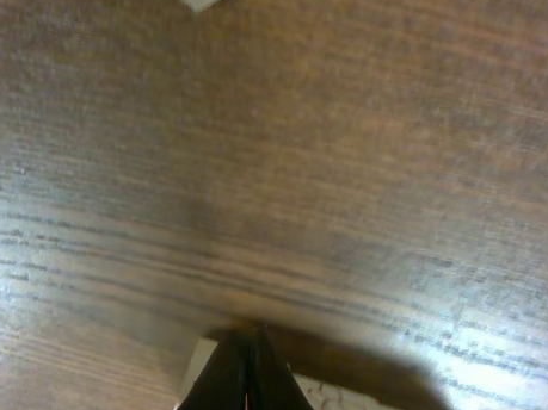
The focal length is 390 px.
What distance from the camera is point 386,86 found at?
0.339 feet

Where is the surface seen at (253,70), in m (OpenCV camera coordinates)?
(-0.006, -0.036, 0.103)

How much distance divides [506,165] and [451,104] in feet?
0.074

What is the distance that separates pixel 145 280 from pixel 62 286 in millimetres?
28

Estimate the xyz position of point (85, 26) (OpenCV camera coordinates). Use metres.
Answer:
(-0.051, -0.048, 0.100)

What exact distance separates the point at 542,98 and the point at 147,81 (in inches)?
4.07

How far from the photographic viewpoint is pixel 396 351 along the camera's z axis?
0.404 ft

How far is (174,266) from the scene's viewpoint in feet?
0.385

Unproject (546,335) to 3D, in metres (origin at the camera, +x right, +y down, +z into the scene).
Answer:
(0.080, 0.039, 0.120)

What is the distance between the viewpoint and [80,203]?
0.113 meters

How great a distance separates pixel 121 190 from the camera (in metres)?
0.112

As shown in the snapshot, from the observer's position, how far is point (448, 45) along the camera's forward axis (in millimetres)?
101

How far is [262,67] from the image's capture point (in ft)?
0.336

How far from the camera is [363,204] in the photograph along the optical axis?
11.1 centimetres

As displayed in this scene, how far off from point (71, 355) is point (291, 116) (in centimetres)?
10.9

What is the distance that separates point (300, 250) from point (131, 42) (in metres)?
0.075

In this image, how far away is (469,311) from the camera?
11.9cm

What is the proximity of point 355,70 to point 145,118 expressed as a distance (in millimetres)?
58
